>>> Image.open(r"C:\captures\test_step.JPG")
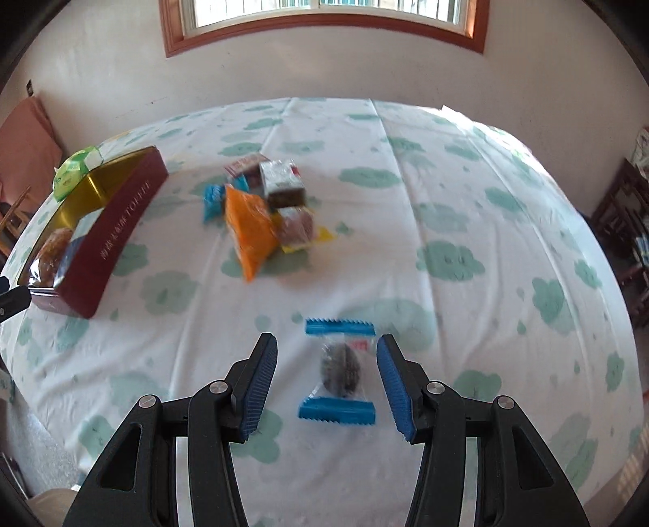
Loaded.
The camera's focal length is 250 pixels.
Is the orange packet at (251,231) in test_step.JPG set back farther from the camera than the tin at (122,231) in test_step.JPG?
no
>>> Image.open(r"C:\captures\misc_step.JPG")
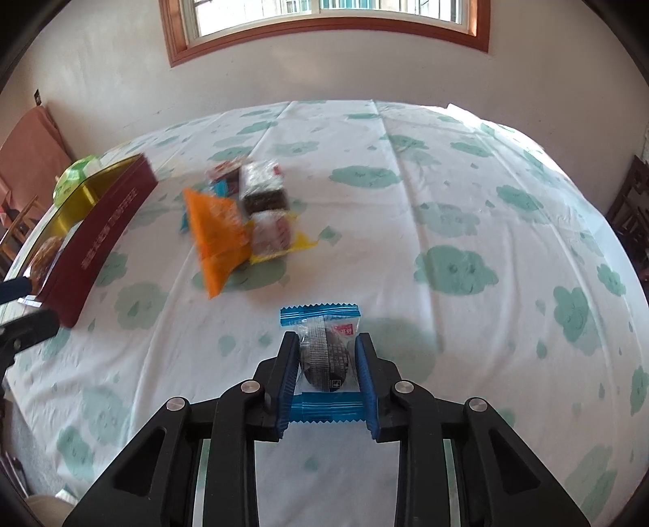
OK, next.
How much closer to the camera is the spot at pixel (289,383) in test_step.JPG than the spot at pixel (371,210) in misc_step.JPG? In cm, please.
5.9 centimeters
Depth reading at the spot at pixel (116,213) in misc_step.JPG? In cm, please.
approximately 20.1 centimeters
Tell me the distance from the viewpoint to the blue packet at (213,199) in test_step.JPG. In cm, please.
approximately 21.0 centimeters
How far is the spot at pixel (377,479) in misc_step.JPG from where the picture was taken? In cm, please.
approximately 8.7 centimeters
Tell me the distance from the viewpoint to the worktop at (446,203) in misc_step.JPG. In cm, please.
approximately 20.4 centimeters
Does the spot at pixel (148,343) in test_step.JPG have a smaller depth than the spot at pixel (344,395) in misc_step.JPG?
no
